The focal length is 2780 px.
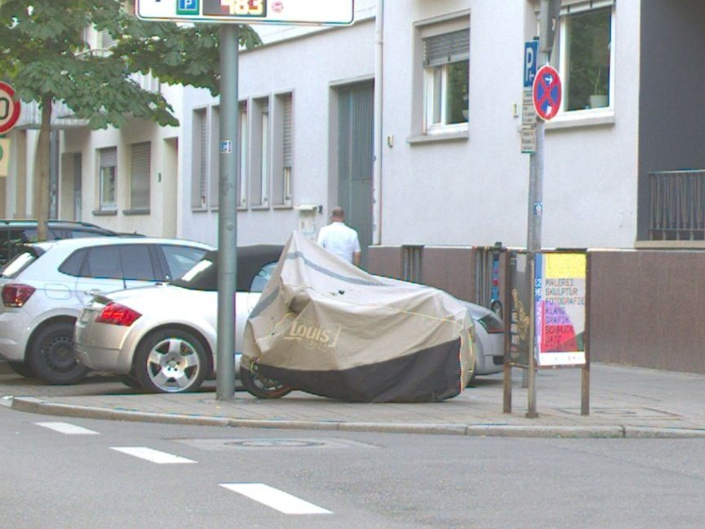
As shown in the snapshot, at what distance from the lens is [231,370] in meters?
24.9

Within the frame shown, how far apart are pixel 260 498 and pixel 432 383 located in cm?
811

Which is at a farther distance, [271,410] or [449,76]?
[449,76]

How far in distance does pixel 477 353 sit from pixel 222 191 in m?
25.2

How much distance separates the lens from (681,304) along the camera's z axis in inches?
1085

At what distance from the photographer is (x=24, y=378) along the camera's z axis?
27.6 m

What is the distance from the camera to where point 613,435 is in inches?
799

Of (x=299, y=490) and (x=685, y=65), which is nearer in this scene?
(x=299, y=490)

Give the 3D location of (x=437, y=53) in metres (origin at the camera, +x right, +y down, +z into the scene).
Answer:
(1.09, -2.67, 35.46)

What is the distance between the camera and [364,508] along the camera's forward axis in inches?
570

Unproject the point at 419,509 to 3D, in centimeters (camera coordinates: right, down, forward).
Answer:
(35, 126, 1447)

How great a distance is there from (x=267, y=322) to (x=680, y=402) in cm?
411

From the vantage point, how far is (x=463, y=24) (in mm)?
34669

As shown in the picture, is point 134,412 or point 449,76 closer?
point 134,412

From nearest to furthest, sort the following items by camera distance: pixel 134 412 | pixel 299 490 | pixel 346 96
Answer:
pixel 299 490, pixel 134 412, pixel 346 96

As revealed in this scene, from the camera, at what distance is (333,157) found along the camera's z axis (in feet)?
133

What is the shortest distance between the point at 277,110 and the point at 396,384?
70.1ft

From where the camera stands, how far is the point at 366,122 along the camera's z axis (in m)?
39.4

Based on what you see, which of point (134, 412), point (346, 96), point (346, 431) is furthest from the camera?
point (346, 96)

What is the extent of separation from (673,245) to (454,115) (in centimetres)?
810

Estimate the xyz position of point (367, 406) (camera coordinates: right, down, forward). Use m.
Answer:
(0.13, 1.14, 22.62)

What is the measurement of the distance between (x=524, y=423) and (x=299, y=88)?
22.3 meters

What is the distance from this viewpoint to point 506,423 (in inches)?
809
